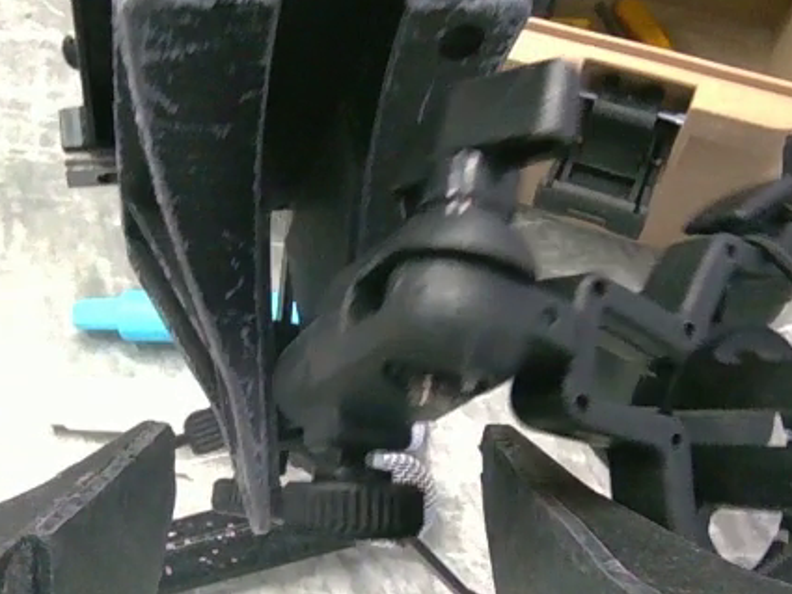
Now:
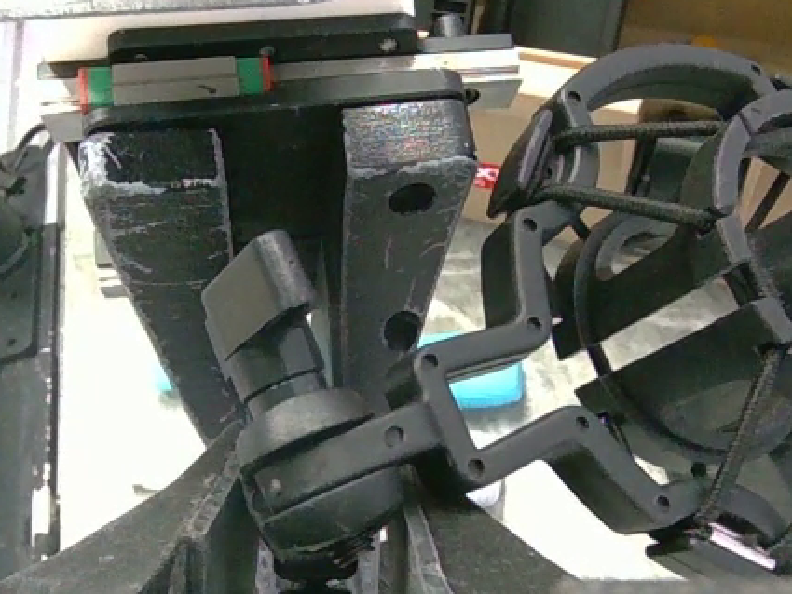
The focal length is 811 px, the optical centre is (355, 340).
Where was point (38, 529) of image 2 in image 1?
out of view
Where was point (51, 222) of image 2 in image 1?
out of view
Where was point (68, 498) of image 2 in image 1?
out of view
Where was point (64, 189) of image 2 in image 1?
out of view
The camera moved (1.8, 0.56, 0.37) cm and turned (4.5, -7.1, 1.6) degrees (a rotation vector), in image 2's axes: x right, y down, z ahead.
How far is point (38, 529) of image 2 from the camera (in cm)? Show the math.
In image 1: out of view, so can't triangulate
Depth by eye: about 51.2 cm
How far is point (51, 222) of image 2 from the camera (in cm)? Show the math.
In image 1: out of view, so can't triangulate
Depth by eye: about 63.4 cm
